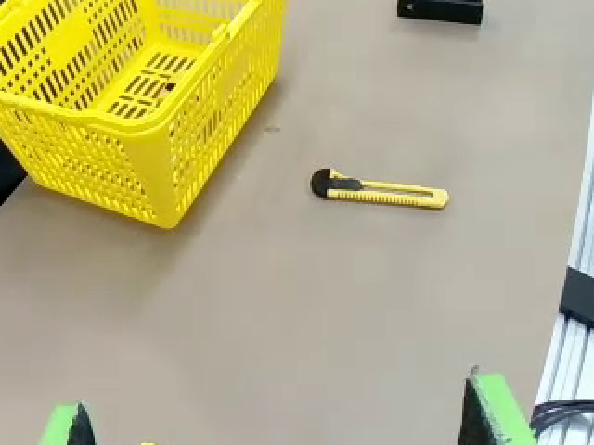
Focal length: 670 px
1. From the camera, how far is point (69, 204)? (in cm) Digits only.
71.2
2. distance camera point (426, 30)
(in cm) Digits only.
88.7
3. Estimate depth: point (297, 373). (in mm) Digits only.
585
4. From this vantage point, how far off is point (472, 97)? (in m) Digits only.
0.800
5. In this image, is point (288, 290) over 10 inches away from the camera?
Yes.
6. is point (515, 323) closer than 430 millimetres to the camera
No.
